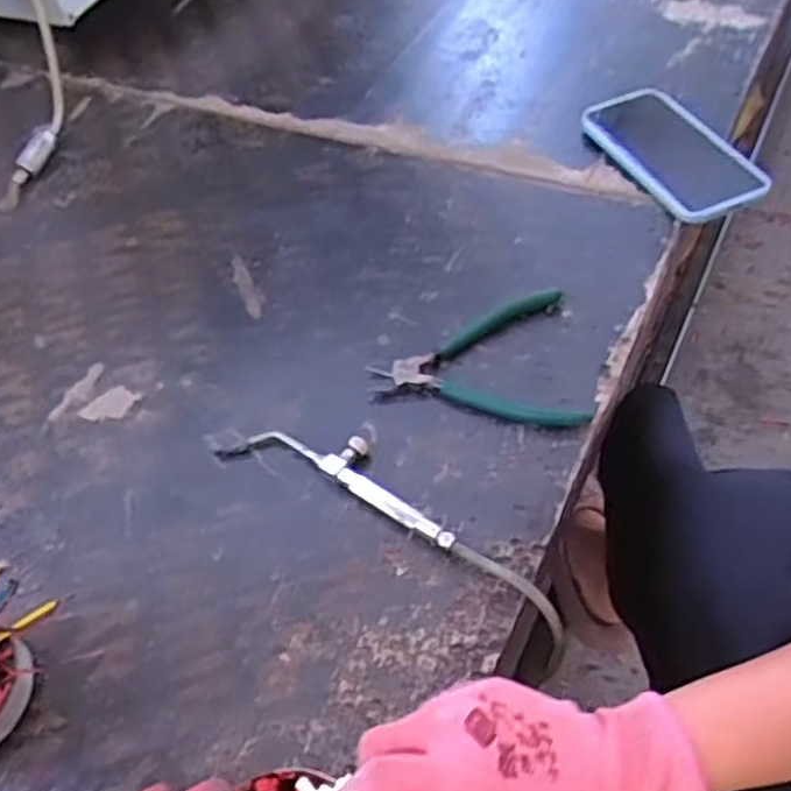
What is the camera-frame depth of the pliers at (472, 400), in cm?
57.5
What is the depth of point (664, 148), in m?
0.665
